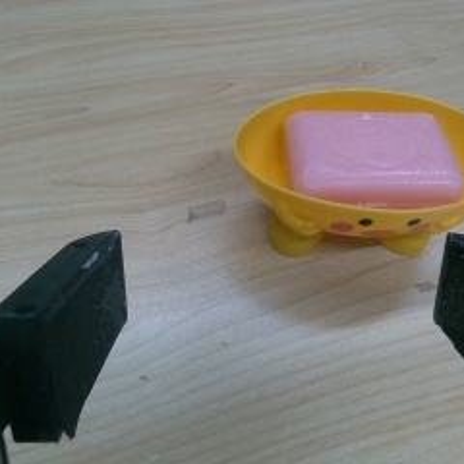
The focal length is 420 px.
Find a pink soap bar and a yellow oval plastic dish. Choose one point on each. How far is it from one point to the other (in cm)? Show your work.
Pink soap bar: at (372, 159), depth ≈ 18.4 cm
Yellow oval plastic dish: at (306, 217), depth ≈ 18.0 cm
Offset across the image ≈ 3.9 cm
Depth offset = 18.4 - 18.0 = 0.4 cm
Total distance = √(offset across the image² + depth offset²) = √(3.9² + 0.4²) = 3.9 cm
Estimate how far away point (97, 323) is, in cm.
8.1
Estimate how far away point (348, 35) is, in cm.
33.5
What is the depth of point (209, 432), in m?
0.173
